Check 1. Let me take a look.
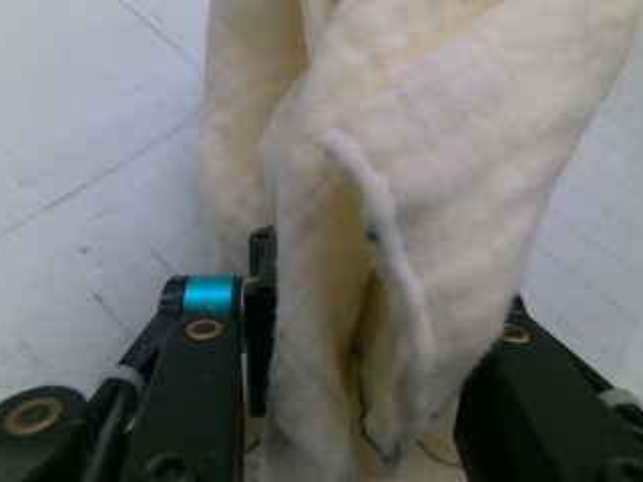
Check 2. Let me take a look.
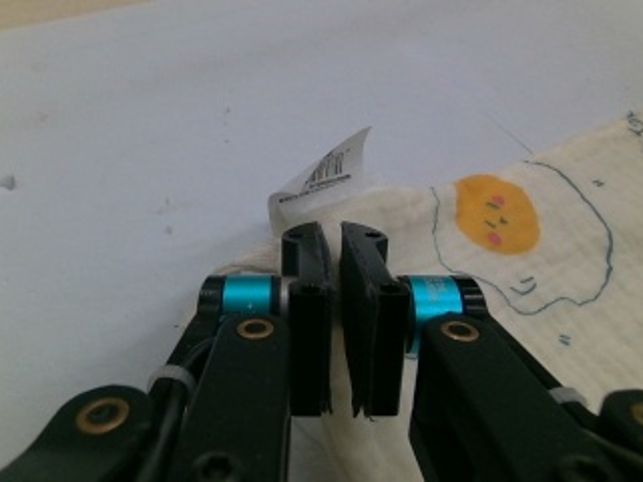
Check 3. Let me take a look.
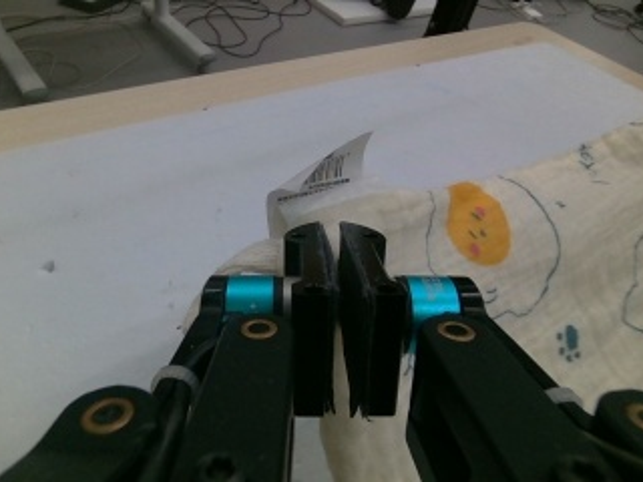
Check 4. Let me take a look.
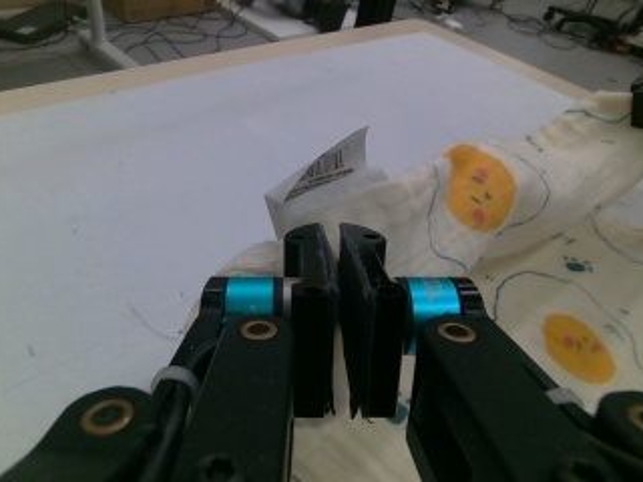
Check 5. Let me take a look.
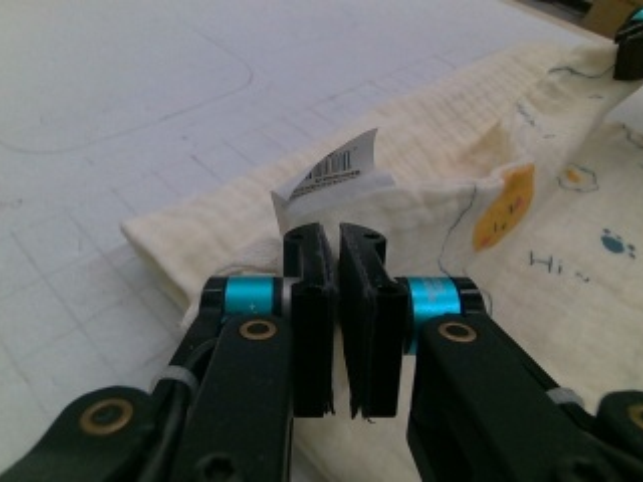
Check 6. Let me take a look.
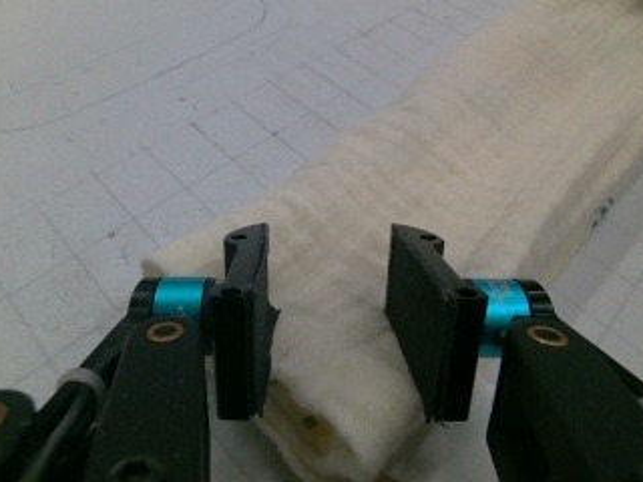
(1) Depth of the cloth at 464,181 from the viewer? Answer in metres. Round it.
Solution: The camera is separated from the cloth at 464,181 by 0.13 m.
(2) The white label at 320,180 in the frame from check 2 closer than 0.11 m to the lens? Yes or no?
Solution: no
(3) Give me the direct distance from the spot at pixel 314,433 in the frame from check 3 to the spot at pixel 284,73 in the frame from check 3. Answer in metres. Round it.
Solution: The spot at pixel 284,73 in the frame from check 3 lies at a distance from the spot at pixel 314,433 in the frame from check 3 of about 0.28 m.
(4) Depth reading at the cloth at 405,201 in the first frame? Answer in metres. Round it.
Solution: The camera is separated from the cloth at 405,201 in the first frame by 0.05 m.
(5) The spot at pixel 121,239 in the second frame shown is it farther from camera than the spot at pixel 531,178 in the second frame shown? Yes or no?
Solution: no
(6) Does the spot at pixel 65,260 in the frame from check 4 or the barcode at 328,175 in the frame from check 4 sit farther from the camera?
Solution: Depth comparison of the spot at pixel 65,260 in the frame from check 4 and the barcode at 328,175 in the frame from check 4: the farther is the spot at pixel 65,260 in the frame from check 4.
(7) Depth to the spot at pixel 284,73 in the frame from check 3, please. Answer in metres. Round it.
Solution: Along the camera's viewing axis, the spot at pixel 284,73 in the frame from check 3 is 0.35 m out.
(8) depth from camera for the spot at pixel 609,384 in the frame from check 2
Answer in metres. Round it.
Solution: The distance from the camera to the spot at pixel 609,384 in the frame from check 2 is 0.14 m.
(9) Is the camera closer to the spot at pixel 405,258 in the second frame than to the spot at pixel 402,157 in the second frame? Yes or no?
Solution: yes
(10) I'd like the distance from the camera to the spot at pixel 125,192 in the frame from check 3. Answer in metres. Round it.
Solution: Relative to the camera, the spot at pixel 125,192 in the frame from check 3 sits at a depth of 0.23 m.
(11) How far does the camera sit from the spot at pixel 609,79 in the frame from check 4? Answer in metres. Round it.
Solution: The depth of the spot at pixel 609,79 in the frame from check 4 is 2.54 m.
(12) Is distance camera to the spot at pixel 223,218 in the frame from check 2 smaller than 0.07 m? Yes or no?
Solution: no
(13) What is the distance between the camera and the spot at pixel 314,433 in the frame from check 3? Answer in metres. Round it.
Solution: The spot at pixel 314,433 in the frame from check 3 sits 0.16 m from the camera.
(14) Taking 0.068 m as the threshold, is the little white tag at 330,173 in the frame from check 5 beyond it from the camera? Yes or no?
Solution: yes
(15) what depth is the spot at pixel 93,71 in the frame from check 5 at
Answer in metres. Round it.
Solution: Seen from the camera, the spot at pixel 93,71 in the frame from check 5 lies at a depth of 0.23 m.
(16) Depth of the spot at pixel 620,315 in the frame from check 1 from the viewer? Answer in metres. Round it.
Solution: The distance from the camera to the spot at pixel 620,315 in the frame from check 1 is 0.15 m.
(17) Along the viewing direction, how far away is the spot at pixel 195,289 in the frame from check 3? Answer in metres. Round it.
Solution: The spot at pixel 195,289 in the frame from check 3 is at a depth of 0.19 m.
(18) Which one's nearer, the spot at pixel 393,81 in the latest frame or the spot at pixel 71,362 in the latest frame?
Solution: Between the spot at pixel 393,81 in the latest frame and the spot at pixel 71,362 in the latest frame, the one closer to the camera is the spot at pixel 71,362 in the latest frame.
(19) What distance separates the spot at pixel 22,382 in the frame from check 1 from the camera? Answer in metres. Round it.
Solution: Measured from the camera, the spot at pixel 22,382 in the frame from check 1 is 0.10 m away.
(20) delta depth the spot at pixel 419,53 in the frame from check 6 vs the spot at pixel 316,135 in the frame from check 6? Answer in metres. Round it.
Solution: Seen from the camera, the spot at pixel 419,53 in the frame from check 6 lies further off than the spot at pixel 316,135 in the frame from check 6 by about 0.04 m.
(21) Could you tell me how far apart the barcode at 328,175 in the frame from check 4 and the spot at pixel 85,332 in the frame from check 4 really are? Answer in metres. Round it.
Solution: The distance of the barcode at 328,175 in the frame from check 4 from the spot at pixel 85,332 in the frame from check 4 is about 0.13 m.
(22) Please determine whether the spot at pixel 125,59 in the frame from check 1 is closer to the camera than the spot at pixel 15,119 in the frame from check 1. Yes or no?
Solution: no
